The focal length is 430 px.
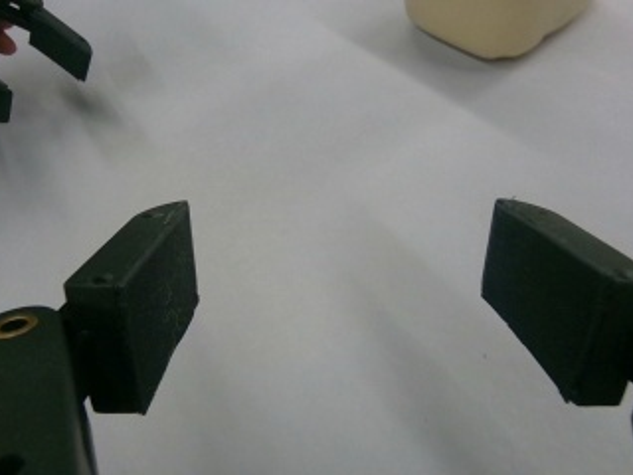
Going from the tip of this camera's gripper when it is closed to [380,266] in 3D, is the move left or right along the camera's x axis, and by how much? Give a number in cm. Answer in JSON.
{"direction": "right", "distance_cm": 2.0}

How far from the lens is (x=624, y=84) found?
207 millimetres

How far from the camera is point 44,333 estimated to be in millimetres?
65

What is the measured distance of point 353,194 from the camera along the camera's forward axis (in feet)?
0.681

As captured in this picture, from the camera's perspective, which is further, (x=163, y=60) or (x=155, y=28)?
(x=155, y=28)

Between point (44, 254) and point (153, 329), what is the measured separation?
0.196 meters

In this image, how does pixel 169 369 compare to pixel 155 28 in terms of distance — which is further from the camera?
pixel 155 28

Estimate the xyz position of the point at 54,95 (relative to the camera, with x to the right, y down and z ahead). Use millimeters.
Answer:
(-197, -106, 318)

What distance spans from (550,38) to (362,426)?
22.2 cm

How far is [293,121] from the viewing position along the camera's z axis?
0.800 feet

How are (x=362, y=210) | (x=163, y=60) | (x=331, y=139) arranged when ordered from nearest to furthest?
(x=362, y=210), (x=331, y=139), (x=163, y=60)

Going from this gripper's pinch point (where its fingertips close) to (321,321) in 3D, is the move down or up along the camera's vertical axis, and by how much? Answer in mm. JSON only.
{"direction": "down", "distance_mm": 28}

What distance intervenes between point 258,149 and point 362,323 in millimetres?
118

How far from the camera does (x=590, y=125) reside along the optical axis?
0.199 m

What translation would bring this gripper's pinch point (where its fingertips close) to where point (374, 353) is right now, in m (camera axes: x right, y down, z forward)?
(0.015, 0.038, 0.053)

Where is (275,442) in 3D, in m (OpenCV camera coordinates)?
(-0.015, 0.075, 0.157)

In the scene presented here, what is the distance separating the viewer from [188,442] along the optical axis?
0.163 m

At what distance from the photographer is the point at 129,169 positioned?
0.837 ft

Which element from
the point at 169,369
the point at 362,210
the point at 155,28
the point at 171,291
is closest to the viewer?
the point at 171,291

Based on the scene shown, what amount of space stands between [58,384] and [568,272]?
8.4cm

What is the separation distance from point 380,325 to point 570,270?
3.93 inches

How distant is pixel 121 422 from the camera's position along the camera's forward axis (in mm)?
174

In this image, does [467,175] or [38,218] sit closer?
[467,175]

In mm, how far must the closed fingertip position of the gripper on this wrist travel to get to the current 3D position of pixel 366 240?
82

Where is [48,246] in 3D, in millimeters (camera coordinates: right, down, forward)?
(-149, 5, 236)

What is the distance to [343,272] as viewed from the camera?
18.7cm

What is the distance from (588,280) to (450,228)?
4.49 inches
